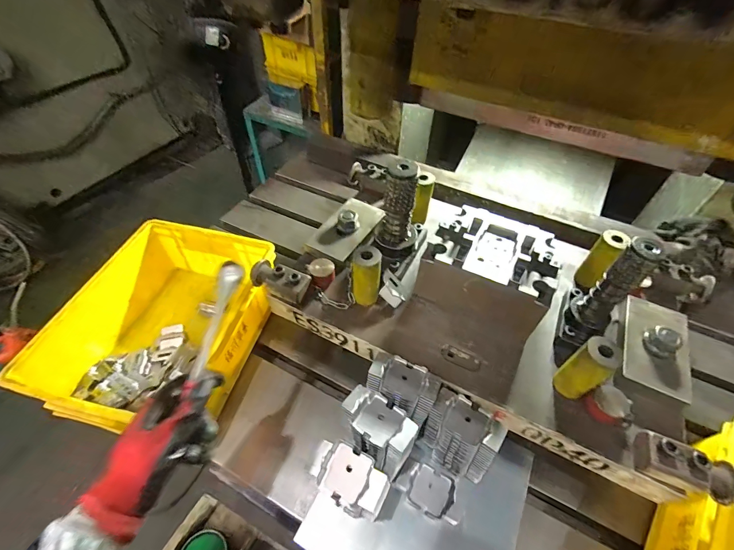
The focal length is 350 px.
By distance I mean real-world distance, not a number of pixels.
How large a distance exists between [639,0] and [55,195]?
9.583ft

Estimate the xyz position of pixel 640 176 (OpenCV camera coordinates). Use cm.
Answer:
(78.3, -28.4, 101.4)

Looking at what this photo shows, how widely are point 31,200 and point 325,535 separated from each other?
2.608m

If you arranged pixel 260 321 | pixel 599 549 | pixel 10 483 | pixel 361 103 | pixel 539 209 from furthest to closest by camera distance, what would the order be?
pixel 10 483
pixel 539 209
pixel 260 321
pixel 599 549
pixel 361 103

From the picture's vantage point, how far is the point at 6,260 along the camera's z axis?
1.983m

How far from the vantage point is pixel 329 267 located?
568mm

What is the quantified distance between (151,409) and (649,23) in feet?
1.579

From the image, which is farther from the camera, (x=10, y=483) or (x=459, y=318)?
(x=10, y=483)

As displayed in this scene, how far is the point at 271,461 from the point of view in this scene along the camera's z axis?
0.530 metres

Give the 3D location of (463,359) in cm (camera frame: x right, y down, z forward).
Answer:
(13.8, 12.1, 50.8)

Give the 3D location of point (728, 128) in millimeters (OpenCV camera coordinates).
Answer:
(232, -94, 227)

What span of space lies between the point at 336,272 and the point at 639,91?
17.27 inches

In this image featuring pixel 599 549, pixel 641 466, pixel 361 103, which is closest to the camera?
pixel 361 103

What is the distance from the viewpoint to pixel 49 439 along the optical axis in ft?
5.170

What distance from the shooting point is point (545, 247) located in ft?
1.680

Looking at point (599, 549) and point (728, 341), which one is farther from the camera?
point (728, 341)

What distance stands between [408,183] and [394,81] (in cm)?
19.2

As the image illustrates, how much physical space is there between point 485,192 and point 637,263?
0.483 metres

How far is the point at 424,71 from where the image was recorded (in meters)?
0.293

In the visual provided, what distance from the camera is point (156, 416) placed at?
1.119 ft

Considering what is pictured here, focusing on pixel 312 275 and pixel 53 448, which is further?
pixel 53 448

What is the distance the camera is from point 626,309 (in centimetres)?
53.6

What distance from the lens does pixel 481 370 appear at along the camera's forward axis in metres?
0.494
